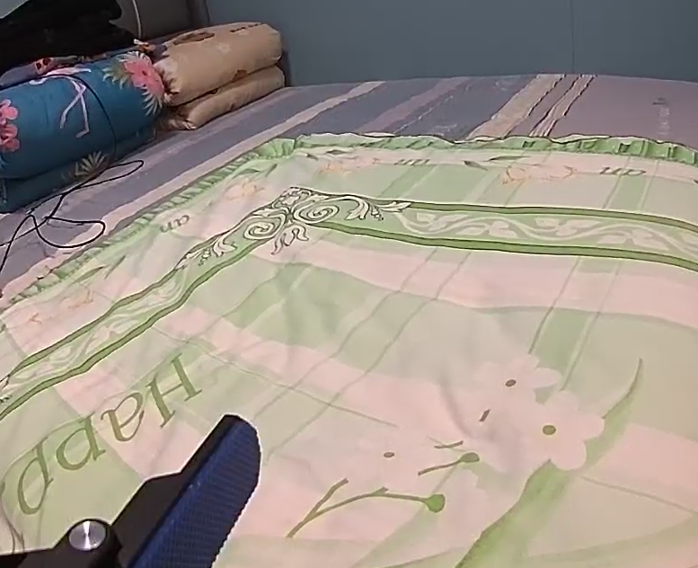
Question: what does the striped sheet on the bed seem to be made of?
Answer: woven fabric

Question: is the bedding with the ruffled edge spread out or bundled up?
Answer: it's spread out mostly flat on the bed.

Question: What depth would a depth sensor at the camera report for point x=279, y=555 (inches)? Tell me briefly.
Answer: The camera is 12.3 in from point x=279, y=555.

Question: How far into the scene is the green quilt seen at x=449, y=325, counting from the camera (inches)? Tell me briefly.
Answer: About 19.5 in.

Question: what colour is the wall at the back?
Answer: greyish blue

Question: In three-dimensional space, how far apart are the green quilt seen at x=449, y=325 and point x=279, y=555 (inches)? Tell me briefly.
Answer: roughly 10.4 in

